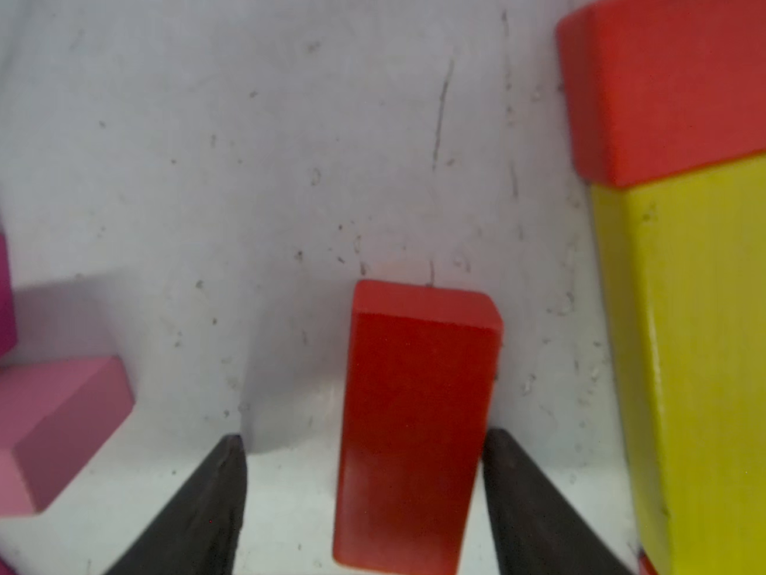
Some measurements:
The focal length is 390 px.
Taken left-right from the claw, the nearby yellow block near (717, 361) is located 6.6 centimetres right.
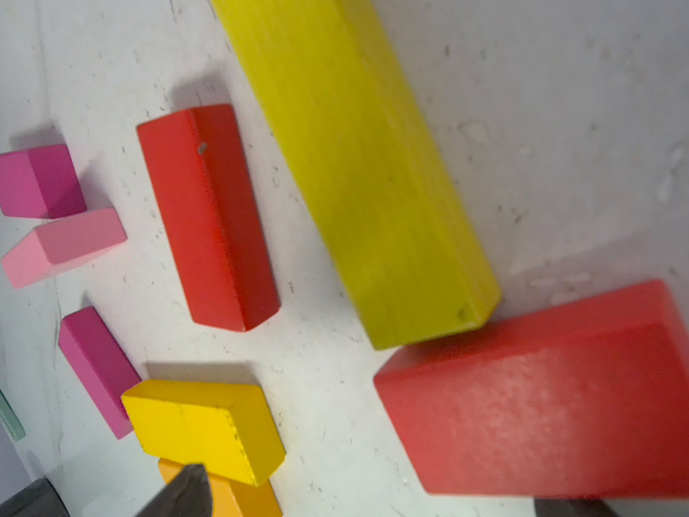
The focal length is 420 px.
Taken left-right from the claw, the yellow block near (350, 130) is located 0.5 centimetres left.
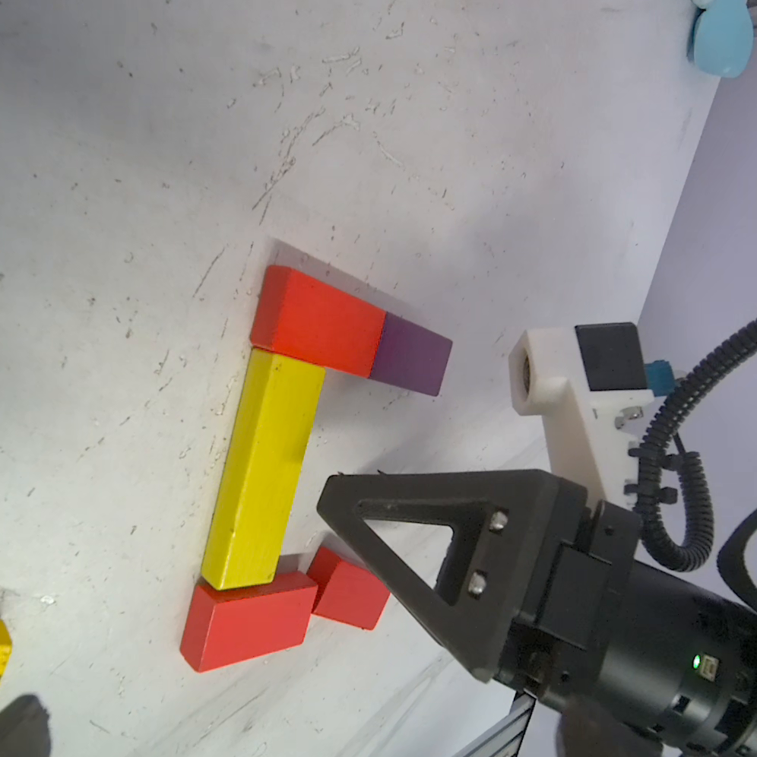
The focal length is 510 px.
Taken left-right from the claw, the yellow block near (262, 467) is located 1.8 centimetres left.
